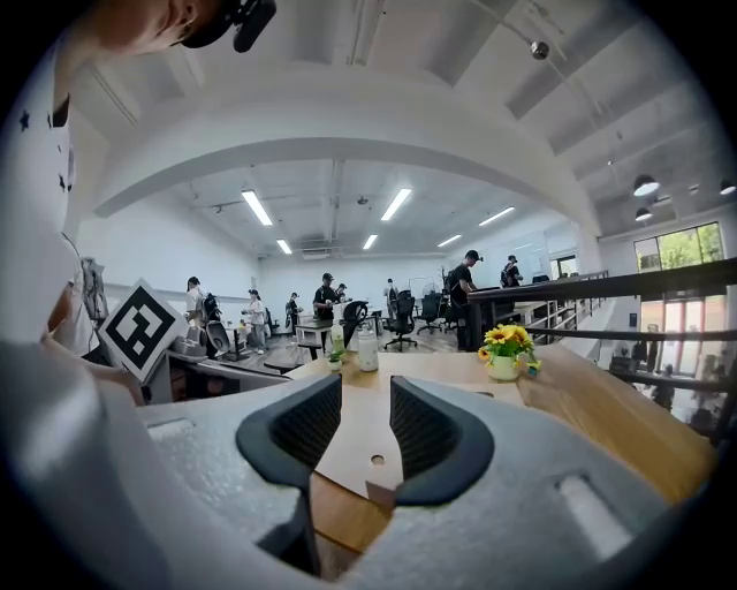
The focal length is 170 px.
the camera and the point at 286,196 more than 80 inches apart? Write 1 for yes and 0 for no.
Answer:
1
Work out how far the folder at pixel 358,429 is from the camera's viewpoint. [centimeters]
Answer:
34.6
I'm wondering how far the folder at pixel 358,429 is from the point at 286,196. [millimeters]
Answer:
3977
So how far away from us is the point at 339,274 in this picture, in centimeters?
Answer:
570.7
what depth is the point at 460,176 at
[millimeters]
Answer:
3156
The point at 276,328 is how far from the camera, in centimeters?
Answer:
543.7
